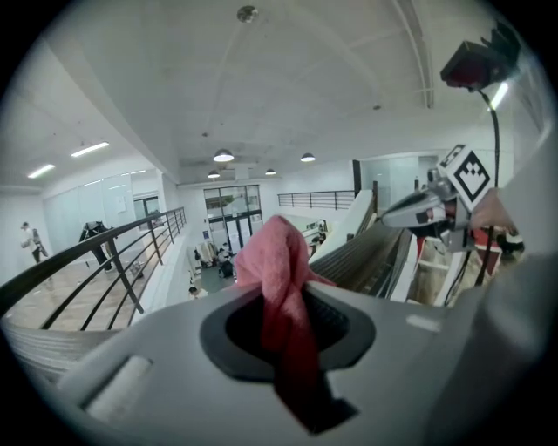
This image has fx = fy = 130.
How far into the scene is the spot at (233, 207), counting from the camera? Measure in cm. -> Roughly 757.3cm from the viewpoint.
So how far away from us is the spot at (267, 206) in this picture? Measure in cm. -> 866.6cm from the camera.
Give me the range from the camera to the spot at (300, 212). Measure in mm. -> Estimated at 7259mm.
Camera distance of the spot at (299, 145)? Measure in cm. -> Depth: 589.3cm.
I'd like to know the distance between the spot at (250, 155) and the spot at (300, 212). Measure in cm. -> About 405.0cm, straight-line.
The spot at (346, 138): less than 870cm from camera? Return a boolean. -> true
